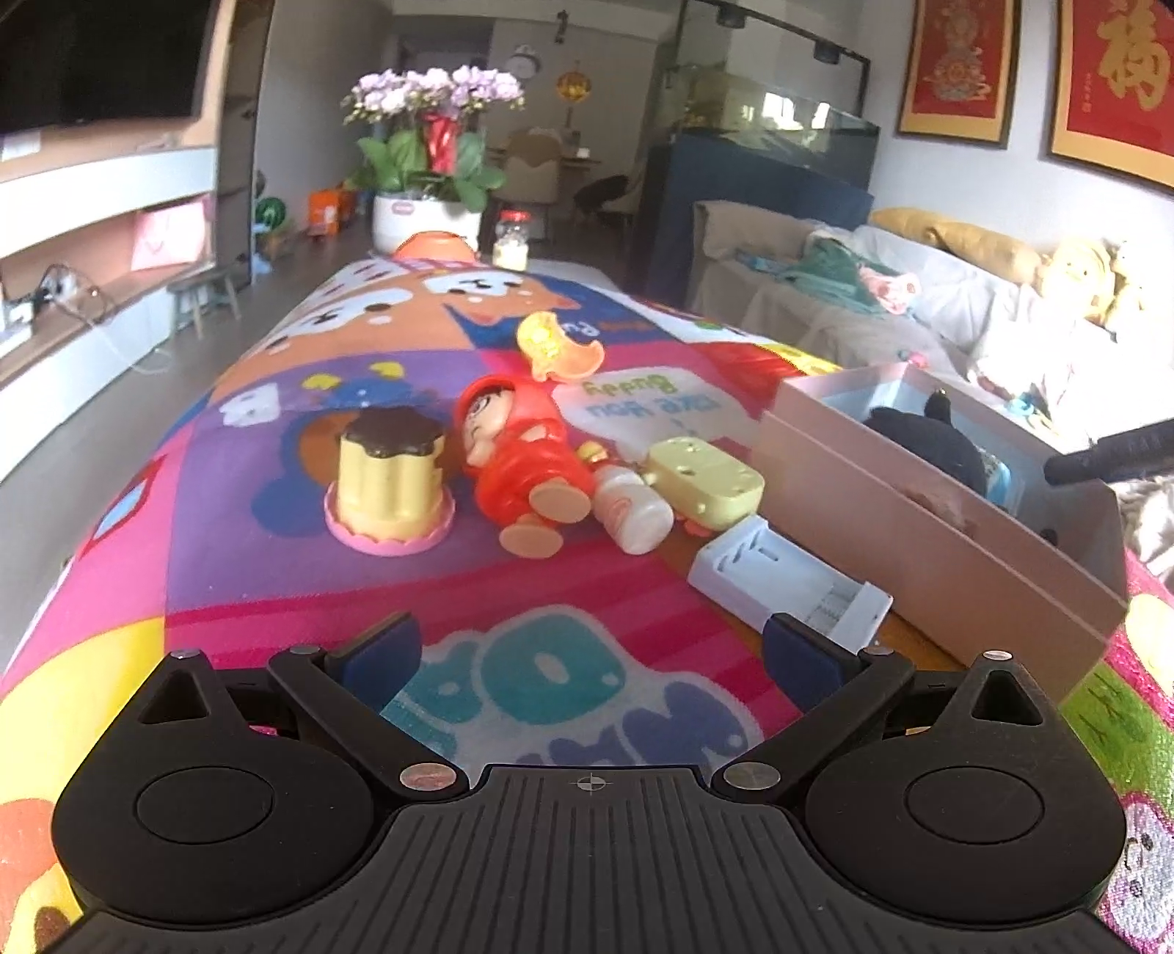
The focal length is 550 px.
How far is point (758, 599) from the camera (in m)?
0.19
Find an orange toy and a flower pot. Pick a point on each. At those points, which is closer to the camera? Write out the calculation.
Orange toy: pixel (560, 359), depth ≈ 34.4 cm
Flower pot: pixel (397, 216), depth ≈ 102.8 cm
Comparison: 34.4 < 102.8
Answer: orange toy
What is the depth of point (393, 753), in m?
0.06
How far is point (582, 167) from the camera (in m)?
3.63
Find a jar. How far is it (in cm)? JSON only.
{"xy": [511, 249], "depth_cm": 117.3}
